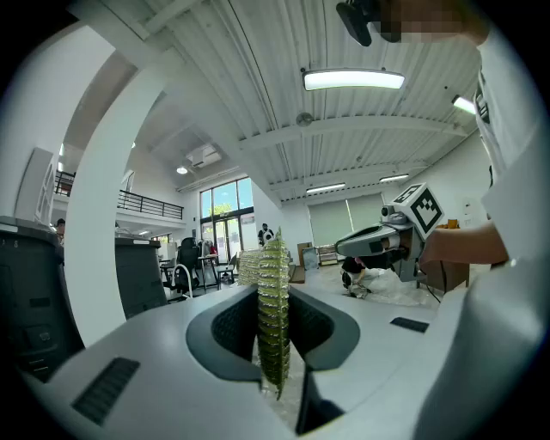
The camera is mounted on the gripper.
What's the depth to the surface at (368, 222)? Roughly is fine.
173 in
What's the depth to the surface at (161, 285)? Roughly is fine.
29 in
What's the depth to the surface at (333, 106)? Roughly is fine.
53 in
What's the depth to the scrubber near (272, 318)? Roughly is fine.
3 in
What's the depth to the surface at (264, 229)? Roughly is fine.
170 in
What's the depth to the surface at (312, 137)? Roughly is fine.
76 in
